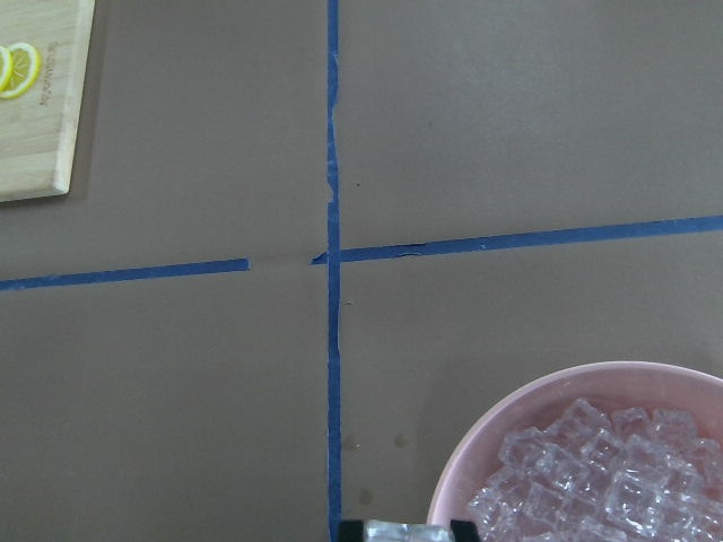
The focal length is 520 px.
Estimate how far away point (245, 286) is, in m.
0.423
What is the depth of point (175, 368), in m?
0.421
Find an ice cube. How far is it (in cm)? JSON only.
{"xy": [630, 422], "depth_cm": 30.0}
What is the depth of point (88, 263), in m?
0.464
